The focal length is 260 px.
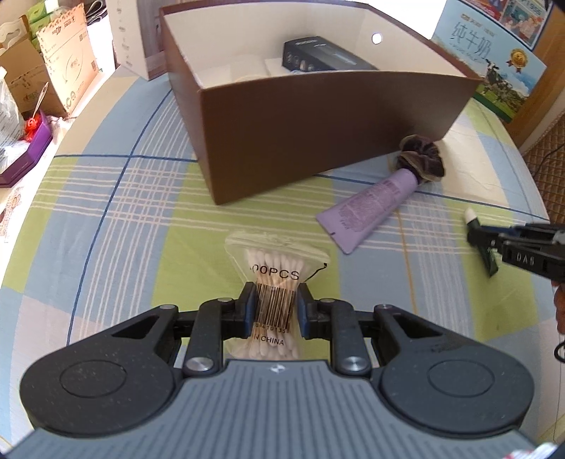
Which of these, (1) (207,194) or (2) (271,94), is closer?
(2) (271,94)

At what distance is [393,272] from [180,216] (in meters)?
0.195

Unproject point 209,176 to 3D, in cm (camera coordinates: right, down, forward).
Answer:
(-5.2, -3.6, 19.3)

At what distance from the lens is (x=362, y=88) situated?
17.0 cm

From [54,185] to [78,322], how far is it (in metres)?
0.166

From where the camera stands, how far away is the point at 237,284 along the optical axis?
0.647 feet

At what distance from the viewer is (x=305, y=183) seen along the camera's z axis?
0.832ft

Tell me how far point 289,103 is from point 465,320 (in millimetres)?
248

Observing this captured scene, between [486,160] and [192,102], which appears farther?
[486,160]

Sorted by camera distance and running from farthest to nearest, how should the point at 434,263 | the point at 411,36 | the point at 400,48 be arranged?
1. the point at 400,48
2. the point at 411,36
3. the point at 434,263

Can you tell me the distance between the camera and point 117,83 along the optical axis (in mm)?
312

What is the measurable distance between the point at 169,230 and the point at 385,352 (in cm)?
19.1

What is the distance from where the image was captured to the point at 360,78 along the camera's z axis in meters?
0.159

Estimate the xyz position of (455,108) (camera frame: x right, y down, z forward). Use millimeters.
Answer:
(226, -147, 256)

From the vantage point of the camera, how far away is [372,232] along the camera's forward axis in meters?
0.234

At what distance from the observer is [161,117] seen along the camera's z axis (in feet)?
0.915

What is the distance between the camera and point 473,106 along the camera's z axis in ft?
1.351

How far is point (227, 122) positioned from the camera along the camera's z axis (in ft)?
0.494

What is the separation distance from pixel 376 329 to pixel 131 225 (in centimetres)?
21.0

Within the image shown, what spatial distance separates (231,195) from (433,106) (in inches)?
9.21

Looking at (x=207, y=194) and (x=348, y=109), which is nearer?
(x=348, y=109)

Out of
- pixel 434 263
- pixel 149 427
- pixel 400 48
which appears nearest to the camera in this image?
pixel 149 427

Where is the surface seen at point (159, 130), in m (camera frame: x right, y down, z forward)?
(-0.136, -0.108, 0.268)
